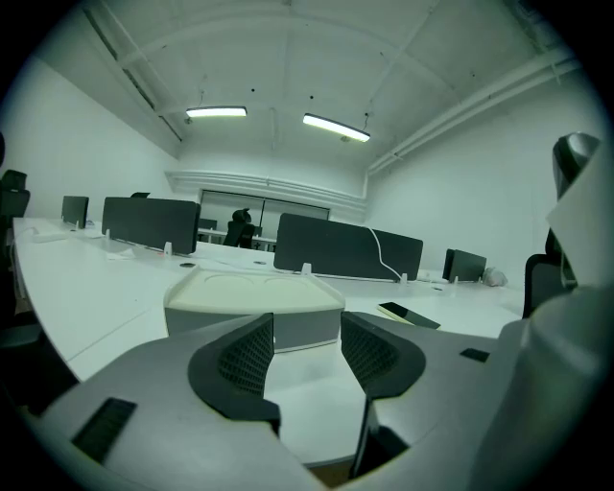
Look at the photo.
Prompt: Depth ordering question: the box at x=254, y=308 in front of point x=387, y=118 relative to the camera?
a: No
b: Yes
Response: b

Prompt: Work out how far point x=370, y=183 is from the camera's viewpoint.
a: 5.7 metres
b: 2.3 metres
c: 3.6 metres
Response: c

Prompt: Find the distance between point x=258, y=178 and the camera.
a: 6.4 metres
b: 2.9 metres
c: 4.3 metres
d: 2.0 metres
Response: b

Prompt: Measure the straight-line distance from the box at x=254, y=308 to point x=258, y=178.
a: 3.3 metres
b: 15.6 metres
c: 7.2 metres
Response: a

Prompt: Measured from the camera, is point x=250, y=124 farther than point x=271, y=368?
a: No
b: Yes
Response: b

Prompt: Compute the depth of point x=178, y=175 in camera coordinates.
a: 2.6 metres
b: 26.2 metres
c: 12.2 metres
d: 5.7 metres
Response: a

Prompt: Depth to point x=410, y=187, please.
a: 1.4 metres
b: 2.3 metres
Response: b

Prompt: Can you measure point x=250, y=124 to point x=387, y=118?
a: 2.8 metres
b: 4.4 metres
Response: a

